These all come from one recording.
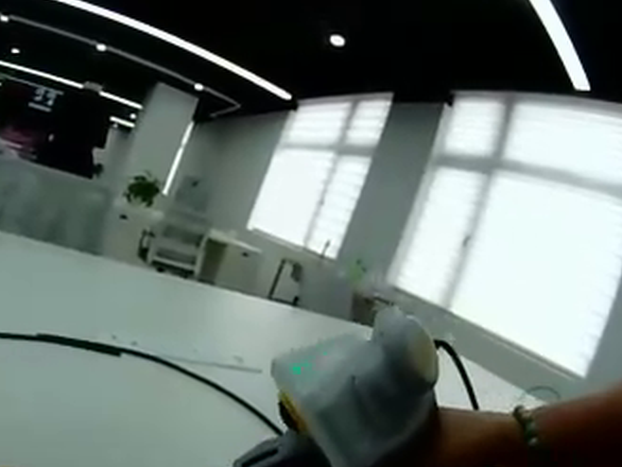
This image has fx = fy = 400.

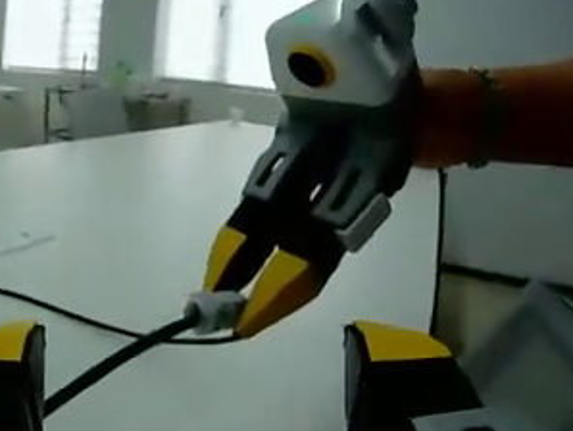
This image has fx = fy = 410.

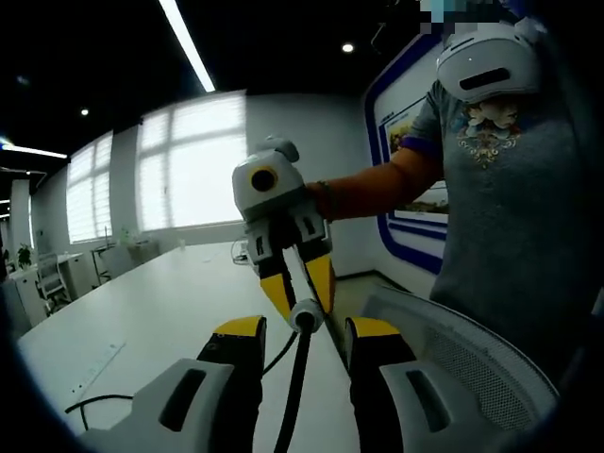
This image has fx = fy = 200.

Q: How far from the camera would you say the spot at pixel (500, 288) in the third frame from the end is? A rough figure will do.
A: The depth is 2.5 meters.
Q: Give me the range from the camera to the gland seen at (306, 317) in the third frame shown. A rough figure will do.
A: Looks like 0.1 meters.
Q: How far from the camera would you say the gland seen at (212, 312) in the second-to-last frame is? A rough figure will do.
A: I'd say 0.2 meters.
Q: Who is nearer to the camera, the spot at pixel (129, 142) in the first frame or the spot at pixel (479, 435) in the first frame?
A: The spot at pixel (479, 435) in the first frame is the nearer one.
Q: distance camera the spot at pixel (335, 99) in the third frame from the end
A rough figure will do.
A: Estimated at 4.5 meters.
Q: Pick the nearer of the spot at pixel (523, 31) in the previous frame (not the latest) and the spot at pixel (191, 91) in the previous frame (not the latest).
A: The spot at pixel (523, 31) in the previous frame (not the latest).
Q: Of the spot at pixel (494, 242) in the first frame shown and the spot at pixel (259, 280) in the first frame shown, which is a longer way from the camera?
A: The spot at pixel (259, 280) in the first frame shown.
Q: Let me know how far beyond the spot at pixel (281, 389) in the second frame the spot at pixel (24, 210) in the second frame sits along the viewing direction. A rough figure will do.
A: 0.3 meters, approximately.
